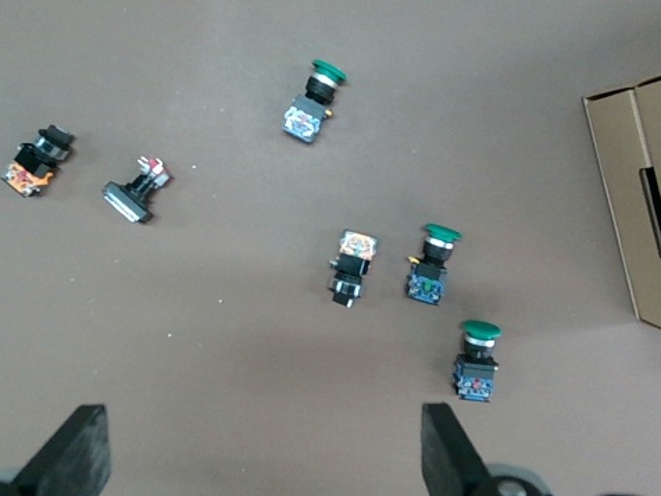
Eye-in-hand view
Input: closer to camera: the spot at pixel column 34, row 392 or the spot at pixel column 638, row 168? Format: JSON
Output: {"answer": "spot at pixel column 638, row 168"}
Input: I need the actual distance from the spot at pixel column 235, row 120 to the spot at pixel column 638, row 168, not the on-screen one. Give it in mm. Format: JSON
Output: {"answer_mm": 390}
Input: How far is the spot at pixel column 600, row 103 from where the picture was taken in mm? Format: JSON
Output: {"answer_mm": 531}
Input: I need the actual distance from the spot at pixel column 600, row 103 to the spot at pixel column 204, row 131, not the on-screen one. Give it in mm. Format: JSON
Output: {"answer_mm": 396}
